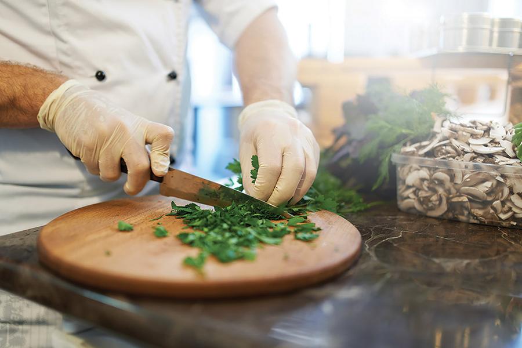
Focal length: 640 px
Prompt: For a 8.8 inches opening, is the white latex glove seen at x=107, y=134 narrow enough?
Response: Yes.

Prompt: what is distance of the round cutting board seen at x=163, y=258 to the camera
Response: 25 inches.

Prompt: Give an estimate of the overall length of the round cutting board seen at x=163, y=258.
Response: 13 inches.

